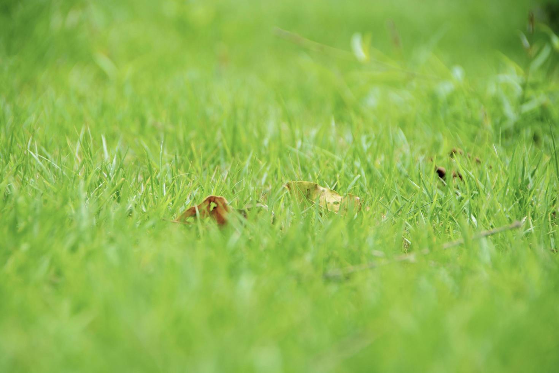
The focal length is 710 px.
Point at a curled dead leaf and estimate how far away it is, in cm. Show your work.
Location: (217, 210)
Edges: (174, 220), (267, 207)
Apparent span = sqrt((267 - 174)^2 + (220 - 207)^2) = 94 px
True span: about 8.4 cm
Depth = focal length * true span / apparent span = 710 * 8.4 / 94 = 63.4 cm
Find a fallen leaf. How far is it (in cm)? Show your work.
Location: (322, 195)
Edges: (283, 185), (360, 206)
Apparent span = sqrt((360 - 283)^2 + (206 - 185)^2) = 80 px
True span: about 7.8 cm
Depth = focal length * true span / apparent span = 710 * 7.8 / 80 = 69.2 cm
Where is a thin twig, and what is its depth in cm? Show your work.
Location: (412, 256)
Edges: (325, 278), (523, 222)
Apparent span = sqrt((523 - 325)^2 + (278 - 222)^2) = 206 px
True span: about 16.5 cm
Depth = focal length * true span / apparent span = 710 * 16.5 / 206 = 56.9 cm
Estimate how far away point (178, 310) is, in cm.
49.4
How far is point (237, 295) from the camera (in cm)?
51.5
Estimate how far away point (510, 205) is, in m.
0.687
